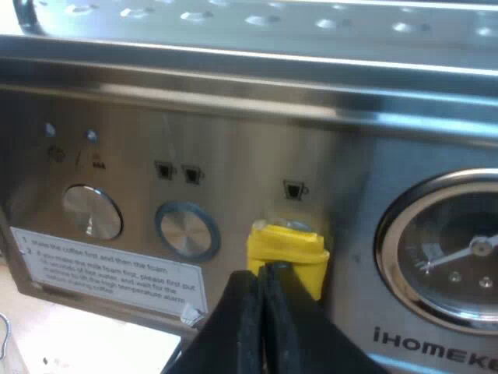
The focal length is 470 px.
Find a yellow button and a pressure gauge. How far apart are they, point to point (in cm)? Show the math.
Yellow button: pixel (286, 245), depth: about 12.3 cm
Pressure gauge: pixel (443, 257), depth: about 12.0 cm
Gap across the image: about 3.9 cm
Depth gap = 12.3 - 12.0 = 0.3 cm
Total distance = sqrt(gap across the image^2 + depth gap^2) = sqrt(3.9^2 + 0.3^2) = 3.9 cm
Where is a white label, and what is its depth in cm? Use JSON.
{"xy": [109, 273], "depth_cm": 16.6}
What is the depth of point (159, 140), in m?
0.128
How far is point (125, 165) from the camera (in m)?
0.136
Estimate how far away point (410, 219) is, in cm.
11.8
